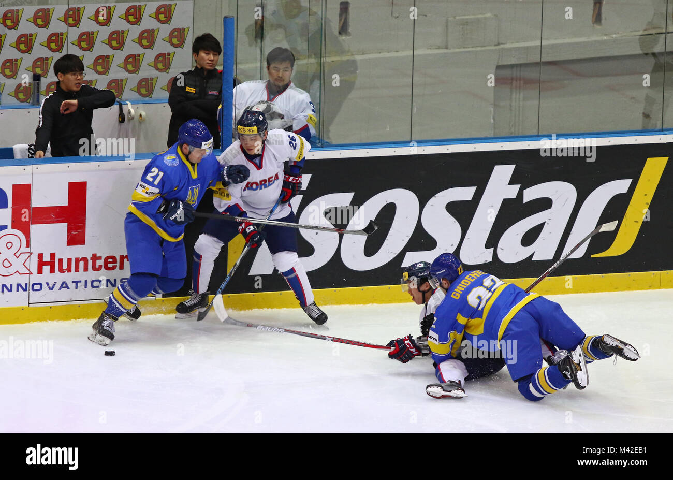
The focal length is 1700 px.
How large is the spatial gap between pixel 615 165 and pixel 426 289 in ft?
12.2

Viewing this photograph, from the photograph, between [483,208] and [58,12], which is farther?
[58,12]

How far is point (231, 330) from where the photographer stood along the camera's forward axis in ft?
33.0

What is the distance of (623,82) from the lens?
12.7 metres

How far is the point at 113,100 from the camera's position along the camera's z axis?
11.1 metres

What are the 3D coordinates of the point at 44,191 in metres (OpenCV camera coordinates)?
(-1.67, -0.28, 9.74)

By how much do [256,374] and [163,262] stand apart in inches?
50.9

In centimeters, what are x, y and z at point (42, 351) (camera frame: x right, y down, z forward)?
(-156, 59, 903)

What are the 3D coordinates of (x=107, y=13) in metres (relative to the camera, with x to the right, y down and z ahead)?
(-2.25, -2.23, 16.72)

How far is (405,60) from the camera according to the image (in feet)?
42.8

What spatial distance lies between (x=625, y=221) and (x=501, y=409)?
14.1 ft

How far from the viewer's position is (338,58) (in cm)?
1155

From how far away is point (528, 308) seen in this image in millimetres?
7898

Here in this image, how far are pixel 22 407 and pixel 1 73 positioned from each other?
9.51 metres

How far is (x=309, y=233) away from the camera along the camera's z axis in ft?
35.8

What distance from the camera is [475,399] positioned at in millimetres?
7945

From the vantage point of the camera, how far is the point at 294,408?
7.65m

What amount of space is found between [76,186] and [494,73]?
14.7 ft

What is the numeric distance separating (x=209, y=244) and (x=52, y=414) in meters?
2.90
